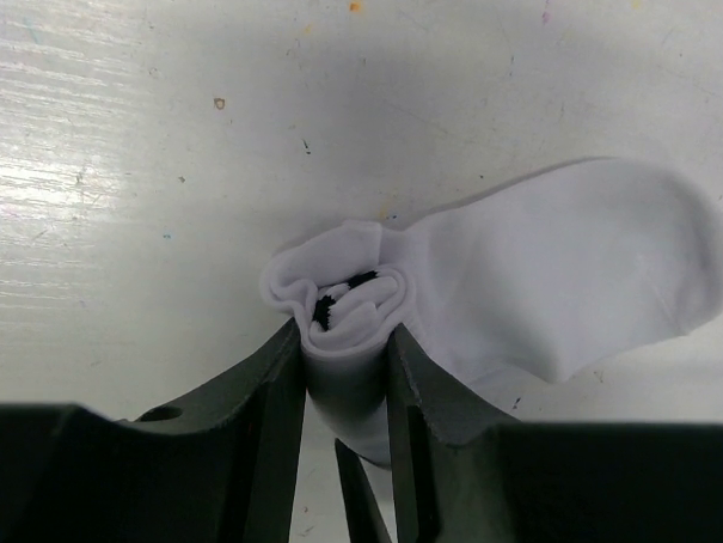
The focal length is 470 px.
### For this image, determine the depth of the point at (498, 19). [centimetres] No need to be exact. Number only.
13

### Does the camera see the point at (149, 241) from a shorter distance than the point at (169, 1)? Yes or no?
no

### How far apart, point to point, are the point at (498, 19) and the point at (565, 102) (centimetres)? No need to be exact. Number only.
4

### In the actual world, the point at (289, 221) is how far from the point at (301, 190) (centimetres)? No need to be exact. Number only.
1

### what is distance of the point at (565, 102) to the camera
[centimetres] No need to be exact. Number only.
15

